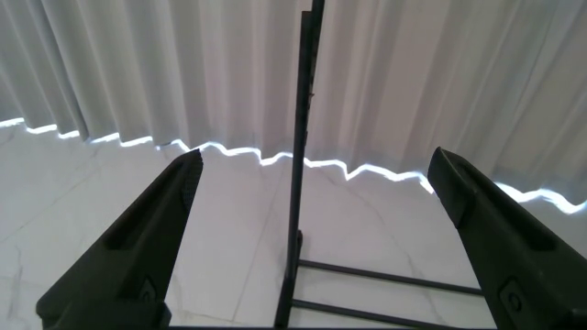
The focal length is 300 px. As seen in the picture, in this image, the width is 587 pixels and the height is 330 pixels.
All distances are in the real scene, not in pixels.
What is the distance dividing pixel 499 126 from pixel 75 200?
5.618 feet

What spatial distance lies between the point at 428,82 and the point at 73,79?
1.56m

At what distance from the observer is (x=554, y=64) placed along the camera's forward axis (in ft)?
3.46

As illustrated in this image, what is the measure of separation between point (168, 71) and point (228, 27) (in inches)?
13.96

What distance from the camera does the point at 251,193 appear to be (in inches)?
49.13

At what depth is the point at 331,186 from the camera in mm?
1327

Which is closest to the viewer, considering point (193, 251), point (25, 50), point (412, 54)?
point (193, 251)

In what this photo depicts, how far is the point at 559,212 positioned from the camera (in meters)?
1.29

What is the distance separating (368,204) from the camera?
4.077 feet

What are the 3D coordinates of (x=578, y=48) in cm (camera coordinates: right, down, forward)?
(99.3, -41.6, 102.2)

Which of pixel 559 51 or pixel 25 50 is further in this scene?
pixel 25 50

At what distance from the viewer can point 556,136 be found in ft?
3.92

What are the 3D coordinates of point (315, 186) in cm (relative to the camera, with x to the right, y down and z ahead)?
(10.4, 8.6, 131.9)

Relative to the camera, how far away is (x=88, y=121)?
1453mm

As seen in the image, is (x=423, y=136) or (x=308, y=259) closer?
(x=308, y=259)

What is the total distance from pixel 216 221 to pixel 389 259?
628 millimetres

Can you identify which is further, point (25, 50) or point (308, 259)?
point (25, 50)

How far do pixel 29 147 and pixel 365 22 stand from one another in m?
1.63

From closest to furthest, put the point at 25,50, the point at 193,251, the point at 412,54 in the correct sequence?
the point at 193,251 → the point at 412,54 → the point at 25,50

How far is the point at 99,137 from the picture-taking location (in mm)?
1500

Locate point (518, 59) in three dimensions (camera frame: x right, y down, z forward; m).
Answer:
(0.822, -0.395, 1.064)

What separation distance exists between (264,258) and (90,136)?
1.17 metres

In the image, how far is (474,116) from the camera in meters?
1.20
